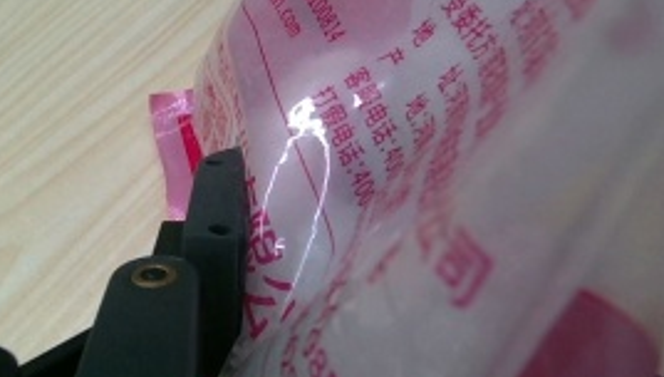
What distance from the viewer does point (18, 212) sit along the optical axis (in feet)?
0.536

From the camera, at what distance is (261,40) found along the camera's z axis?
109 mm

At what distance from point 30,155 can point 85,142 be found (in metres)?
0.021

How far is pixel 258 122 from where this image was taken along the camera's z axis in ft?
0.333

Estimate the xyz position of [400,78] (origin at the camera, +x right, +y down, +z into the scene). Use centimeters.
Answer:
(1.1, -1.8, 9.3)

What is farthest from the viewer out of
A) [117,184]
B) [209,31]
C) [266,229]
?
[209,31]

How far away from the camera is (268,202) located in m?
0.094

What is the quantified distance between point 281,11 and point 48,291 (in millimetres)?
106

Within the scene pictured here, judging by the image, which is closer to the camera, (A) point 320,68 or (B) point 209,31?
(A) point 320,68

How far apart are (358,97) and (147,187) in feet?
0.301

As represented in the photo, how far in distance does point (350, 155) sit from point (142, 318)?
4.5cm

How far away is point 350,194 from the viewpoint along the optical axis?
0.300ft

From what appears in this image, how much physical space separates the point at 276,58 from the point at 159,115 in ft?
0.270

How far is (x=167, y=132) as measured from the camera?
0.170m

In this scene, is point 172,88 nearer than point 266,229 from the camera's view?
No

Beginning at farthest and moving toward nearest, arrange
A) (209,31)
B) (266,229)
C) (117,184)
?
(209,31)
(117,184)
(266,229)

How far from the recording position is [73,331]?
0.459 ft

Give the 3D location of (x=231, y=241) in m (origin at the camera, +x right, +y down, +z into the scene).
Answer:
(-0.016, 0.008, 0.083)

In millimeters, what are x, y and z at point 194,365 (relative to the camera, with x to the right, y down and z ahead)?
(-16, 20, 59)

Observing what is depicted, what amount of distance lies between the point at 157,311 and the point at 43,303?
10.1 centimetres

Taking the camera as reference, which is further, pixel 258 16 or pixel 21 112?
pixel 21 112

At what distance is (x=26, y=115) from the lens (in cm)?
18.6

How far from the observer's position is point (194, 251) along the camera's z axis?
0.083m
